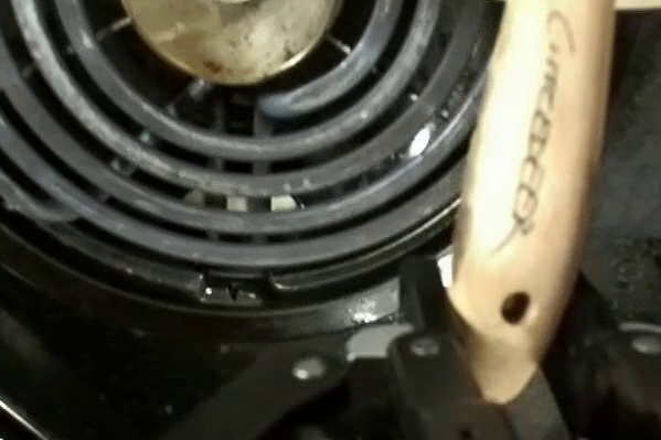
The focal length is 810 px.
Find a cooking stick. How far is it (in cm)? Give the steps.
Location: (548, 116)
Opposite edges: (482, 105), (604, 130)
Apparent size = √((604 - 482)² + (130 - 105)²) = 125 px
Actual size ≈ 2.1 cm
Depth = focal length · actual size / apparent size = 810 · 2.1 / 125 = 13.6 cm
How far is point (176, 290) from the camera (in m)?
0.27
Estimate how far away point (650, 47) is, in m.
0.24
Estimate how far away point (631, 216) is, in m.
0.27
